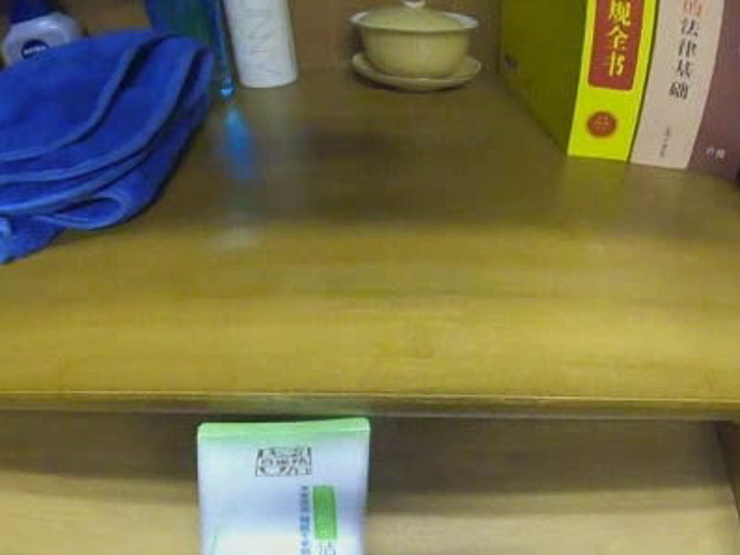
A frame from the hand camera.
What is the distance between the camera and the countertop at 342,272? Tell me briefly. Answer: Looks like 27.5 centimeters.
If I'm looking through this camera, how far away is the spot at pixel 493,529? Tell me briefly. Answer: I'd say 29.6 centimeters.
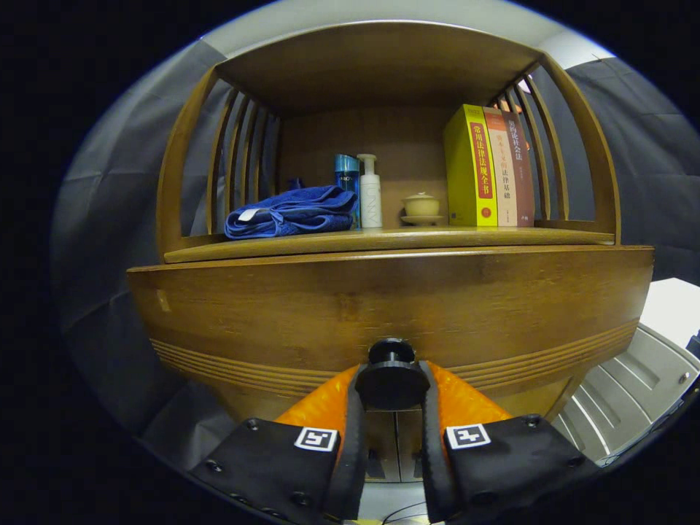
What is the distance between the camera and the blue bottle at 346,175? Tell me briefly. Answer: Looks like 49.7 centimeters.
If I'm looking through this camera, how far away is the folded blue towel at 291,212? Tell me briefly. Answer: I'd say 32.0 centimeters.
